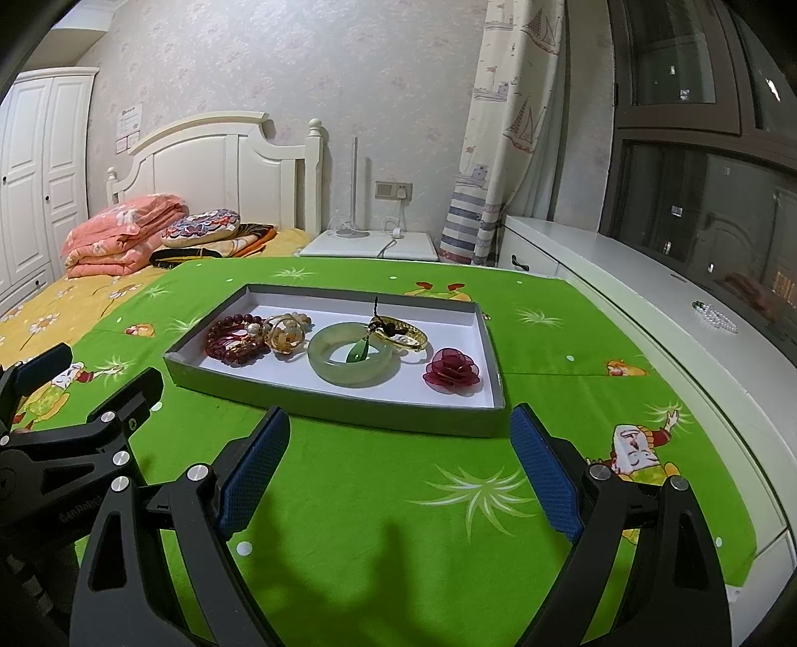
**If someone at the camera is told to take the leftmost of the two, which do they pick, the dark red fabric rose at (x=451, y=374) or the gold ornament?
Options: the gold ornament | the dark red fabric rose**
the gold ornament

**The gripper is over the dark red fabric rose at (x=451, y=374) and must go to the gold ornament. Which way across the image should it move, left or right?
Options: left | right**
left

